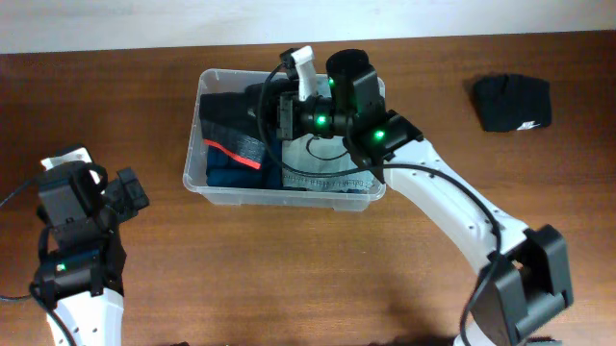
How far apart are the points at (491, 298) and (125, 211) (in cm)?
51.2
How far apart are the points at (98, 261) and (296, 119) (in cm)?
32.1
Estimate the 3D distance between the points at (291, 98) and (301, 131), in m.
0.062
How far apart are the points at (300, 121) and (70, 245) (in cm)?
34.1
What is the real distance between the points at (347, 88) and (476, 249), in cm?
25.1
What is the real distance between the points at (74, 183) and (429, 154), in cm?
42.4
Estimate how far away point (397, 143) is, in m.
0.555
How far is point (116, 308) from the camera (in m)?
0.487
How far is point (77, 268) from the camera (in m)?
0.478
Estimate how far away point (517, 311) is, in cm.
43.9
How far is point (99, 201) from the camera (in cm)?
54.8
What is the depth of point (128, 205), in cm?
65.8
